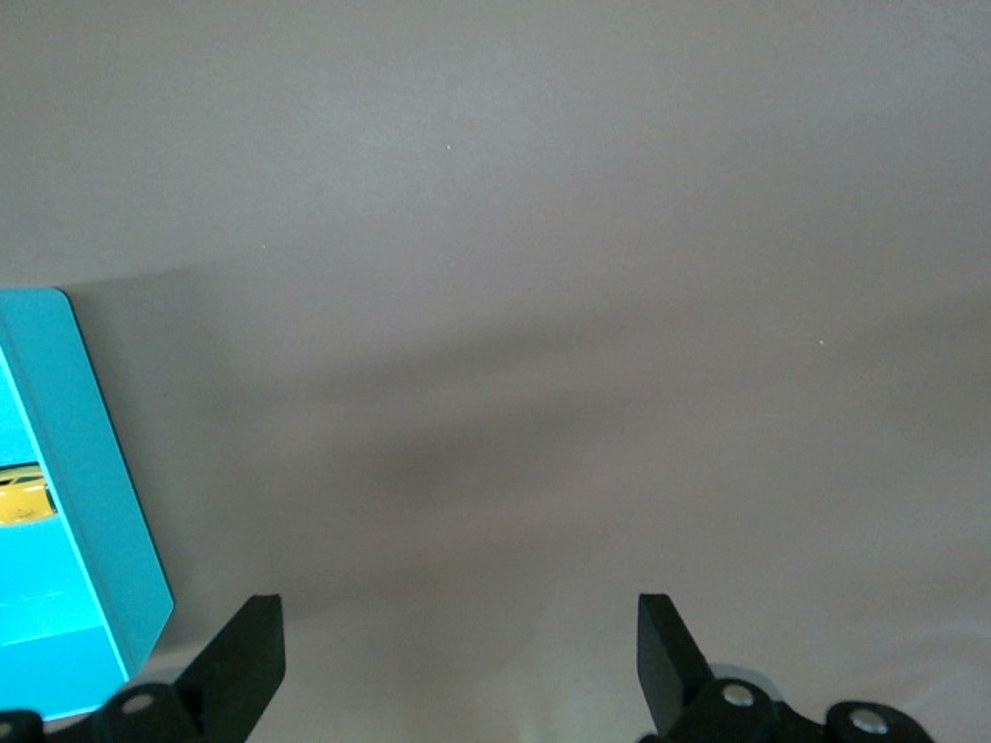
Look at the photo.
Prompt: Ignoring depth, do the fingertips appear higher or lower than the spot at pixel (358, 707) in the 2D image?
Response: higher

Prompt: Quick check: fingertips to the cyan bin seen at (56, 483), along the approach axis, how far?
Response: 243 millimeters

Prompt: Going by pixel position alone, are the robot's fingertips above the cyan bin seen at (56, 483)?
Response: no

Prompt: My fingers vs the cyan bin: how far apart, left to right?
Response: 296 millimeters to the left

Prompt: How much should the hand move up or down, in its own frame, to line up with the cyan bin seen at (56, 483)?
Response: 32 millimeters down

